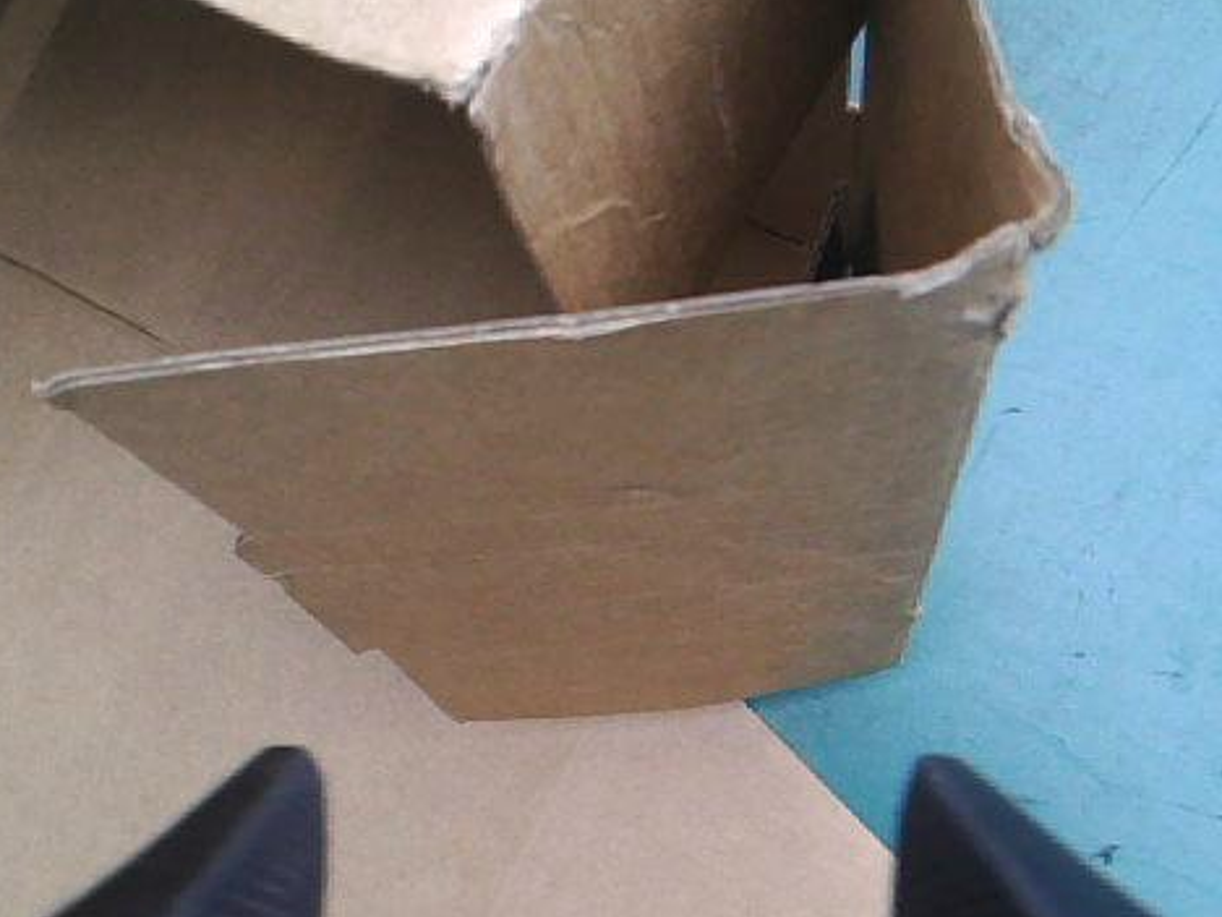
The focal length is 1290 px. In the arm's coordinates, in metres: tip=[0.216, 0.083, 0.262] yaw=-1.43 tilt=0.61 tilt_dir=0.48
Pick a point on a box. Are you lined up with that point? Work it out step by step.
Box: at (450, 487)
Spot straight below the gripper: (770, 812)
Offset right in the image ≈ -0.029 m
Offset up in the image ≈ 0.043 m
Image right, in the arm's axes = (cos(yaw), sin(yaw)) = (cos(-1.43), sin(-1.43)) = (0.140, -0.990)
Image up, in the arm's axes = (-sin(yaw), cos(yaw)) = (0.990, 0.140)
Move = offset right × image right + offset up × image up = -0.029 × (0.140, -0.990) + 0.043 × (0.990, 0.140) = (0.039, 0.035) m
Goal = tip + move = (0.216, 0.083) + (0.039, 0.035) = (0.255, 0.118) m
Length of the move = √(0.039² + 0.035²) = 0.052 m
Lined up (within 0.02 m)? 0.052 ≥ 0.02, so no
